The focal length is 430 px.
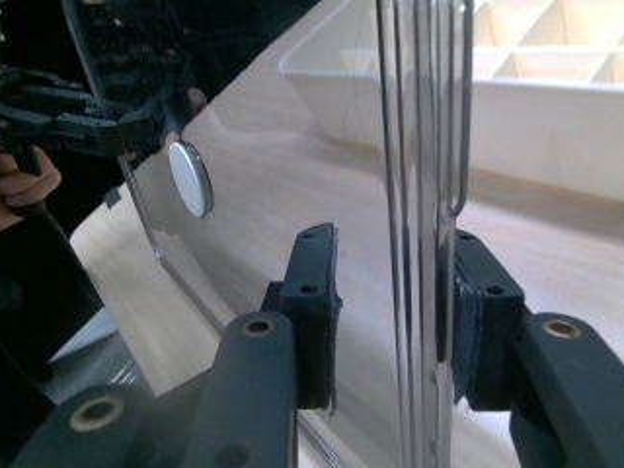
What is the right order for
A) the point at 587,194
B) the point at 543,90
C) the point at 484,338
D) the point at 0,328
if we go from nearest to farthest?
the point at 484,338 < the point at 543,90 < the point at 587,194 < the point at 0,328

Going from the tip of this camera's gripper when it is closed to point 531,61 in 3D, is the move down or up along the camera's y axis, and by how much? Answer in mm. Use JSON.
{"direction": "up", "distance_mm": 111}

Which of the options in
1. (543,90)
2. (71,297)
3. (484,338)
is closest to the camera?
(484,338)

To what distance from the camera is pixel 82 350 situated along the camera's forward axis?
1.493m

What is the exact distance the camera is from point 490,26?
1.031 ft

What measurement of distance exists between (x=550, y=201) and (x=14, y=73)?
14.72 inches

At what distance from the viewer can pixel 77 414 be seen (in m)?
0.059

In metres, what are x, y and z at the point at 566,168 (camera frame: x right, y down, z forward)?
(0.131, -0.034, 0.208)

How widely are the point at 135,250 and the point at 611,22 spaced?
0.445 metres

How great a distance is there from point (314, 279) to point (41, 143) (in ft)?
0.932

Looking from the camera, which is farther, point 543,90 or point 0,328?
point 0,328

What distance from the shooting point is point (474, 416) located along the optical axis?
7.08 inches

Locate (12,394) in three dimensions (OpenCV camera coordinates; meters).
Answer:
(-0.317, 0.171, 0.476)

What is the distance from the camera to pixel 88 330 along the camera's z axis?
155.4 centimetres

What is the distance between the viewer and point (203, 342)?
11.98 inches

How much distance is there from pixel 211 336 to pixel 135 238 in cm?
21.0

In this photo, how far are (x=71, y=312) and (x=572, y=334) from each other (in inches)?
62.76

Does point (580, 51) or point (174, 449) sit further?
point (580, 51)

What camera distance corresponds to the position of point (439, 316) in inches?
3.12

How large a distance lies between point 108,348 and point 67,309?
177 millimetres

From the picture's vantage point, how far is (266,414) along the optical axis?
2.09 inches

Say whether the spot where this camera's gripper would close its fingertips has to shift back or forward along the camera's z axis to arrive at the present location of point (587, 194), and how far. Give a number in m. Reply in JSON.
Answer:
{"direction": "forward", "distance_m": 0.101}

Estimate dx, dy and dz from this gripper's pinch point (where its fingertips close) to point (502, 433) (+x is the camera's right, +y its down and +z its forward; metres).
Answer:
(0.061, 0.077, 0.059)

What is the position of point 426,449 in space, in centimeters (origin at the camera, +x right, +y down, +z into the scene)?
(2.6, 4.8, 9.3)

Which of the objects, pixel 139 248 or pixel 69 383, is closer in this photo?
pixel 139 248

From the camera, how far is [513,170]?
23.8 cm

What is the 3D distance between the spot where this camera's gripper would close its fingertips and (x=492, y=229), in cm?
15.1
